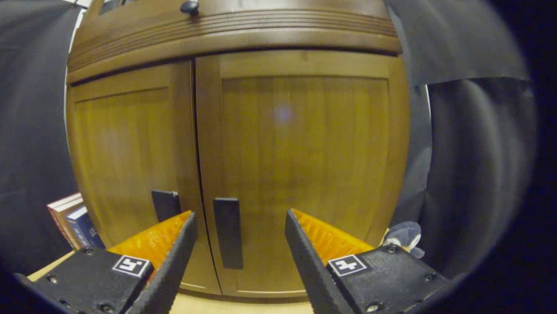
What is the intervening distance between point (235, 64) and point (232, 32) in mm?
49

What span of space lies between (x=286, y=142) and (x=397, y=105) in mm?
165

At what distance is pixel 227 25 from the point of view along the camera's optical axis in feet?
0.622

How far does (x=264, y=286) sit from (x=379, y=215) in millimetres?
277

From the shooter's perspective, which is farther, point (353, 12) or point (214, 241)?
point (214, 241)

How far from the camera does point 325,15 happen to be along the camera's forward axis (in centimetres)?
19.1

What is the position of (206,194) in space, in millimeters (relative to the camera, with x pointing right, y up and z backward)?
(-97, -61, -260)

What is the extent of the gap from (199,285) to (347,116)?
484 mm

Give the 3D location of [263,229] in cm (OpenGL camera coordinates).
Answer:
(-1.8, -12.4, -28.2)

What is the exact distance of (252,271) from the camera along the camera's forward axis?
319 millimetres

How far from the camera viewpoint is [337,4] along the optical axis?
0.186 meters

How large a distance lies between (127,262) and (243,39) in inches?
10.20

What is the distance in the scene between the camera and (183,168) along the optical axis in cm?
24.7

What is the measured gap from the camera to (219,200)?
25.6cm

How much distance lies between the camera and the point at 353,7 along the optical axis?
188 mm

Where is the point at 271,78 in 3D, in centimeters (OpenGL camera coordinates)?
(-0.5, 10.3, -21.7)

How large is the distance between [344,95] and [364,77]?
41mm

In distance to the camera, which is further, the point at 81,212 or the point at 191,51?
the point at 81,212

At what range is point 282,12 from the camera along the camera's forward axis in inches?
7.41

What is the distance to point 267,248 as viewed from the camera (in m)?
0.297

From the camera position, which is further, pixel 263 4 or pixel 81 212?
pixel 81 212
